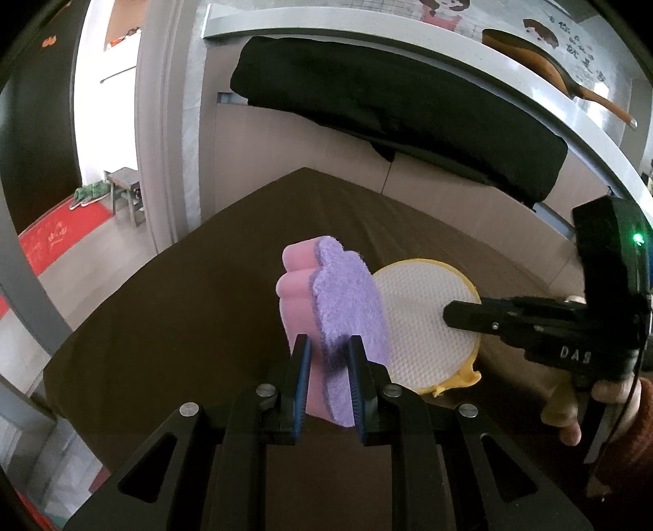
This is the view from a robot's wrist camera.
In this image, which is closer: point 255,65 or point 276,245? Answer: point 276,245
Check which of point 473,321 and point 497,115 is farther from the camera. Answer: point 497,115
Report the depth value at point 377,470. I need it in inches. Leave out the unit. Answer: 4.9
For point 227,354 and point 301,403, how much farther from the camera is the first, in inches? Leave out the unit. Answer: 3.4
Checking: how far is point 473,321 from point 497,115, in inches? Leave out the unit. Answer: 13.6
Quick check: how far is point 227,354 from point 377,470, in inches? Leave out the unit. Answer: 5.2
